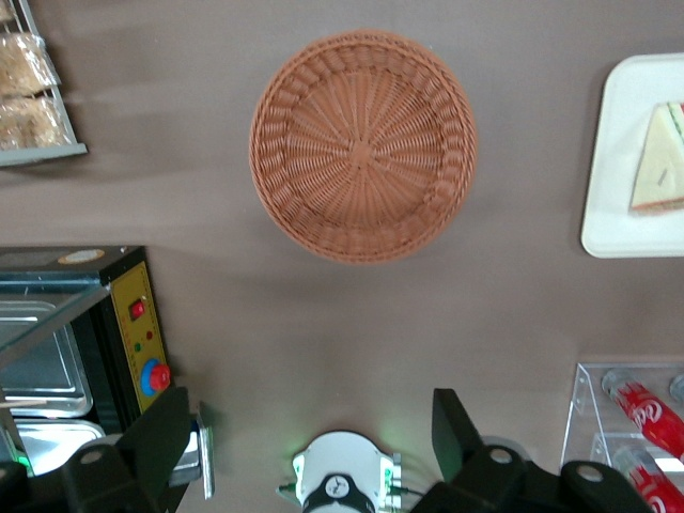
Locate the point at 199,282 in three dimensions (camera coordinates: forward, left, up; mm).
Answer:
(675, 237, -34)

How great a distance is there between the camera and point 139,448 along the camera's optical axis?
11.3 centimetres

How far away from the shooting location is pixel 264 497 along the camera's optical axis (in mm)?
830

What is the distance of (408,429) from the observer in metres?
0.75

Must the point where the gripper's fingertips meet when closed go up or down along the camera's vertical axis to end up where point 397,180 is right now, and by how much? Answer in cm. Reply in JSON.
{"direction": "up", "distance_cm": 16.8}

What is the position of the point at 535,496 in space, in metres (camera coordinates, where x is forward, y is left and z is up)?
(0.098, -0.045, -0.056)

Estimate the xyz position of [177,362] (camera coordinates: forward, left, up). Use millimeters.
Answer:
(732, 296, -179)

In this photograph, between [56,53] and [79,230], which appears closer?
[56,53]

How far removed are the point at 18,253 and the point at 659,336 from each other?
39.91 inches

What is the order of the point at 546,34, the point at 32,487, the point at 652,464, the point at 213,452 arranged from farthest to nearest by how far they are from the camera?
the point at 213,452 > the point at 652,464 > the point at 546,34 > the point at 32,487

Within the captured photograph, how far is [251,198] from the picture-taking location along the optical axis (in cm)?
62.0

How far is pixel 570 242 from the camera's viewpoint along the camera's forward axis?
60.8 centimetres

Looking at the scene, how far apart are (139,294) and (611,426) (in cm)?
81.6

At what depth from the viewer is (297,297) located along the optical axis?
672mm

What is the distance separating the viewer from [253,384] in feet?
2.42

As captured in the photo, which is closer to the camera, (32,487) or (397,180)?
(32,487)

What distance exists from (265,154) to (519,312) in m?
0.45

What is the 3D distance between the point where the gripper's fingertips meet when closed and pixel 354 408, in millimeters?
613

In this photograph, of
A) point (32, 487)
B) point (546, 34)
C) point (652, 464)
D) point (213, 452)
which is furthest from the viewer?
point (213, 452)

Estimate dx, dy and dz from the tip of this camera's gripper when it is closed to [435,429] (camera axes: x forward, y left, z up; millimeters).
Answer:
(-21, -43, -5)

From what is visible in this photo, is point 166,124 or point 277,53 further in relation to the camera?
point 166,124

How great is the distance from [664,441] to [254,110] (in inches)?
28.79

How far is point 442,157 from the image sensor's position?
55.8 centimetres

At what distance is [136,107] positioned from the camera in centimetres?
58.6

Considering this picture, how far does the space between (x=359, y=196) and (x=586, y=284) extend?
372 mm

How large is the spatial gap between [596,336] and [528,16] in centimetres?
48.0

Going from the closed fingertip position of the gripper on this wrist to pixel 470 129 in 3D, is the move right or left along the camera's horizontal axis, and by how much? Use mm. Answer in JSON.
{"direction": "right", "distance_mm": 167}
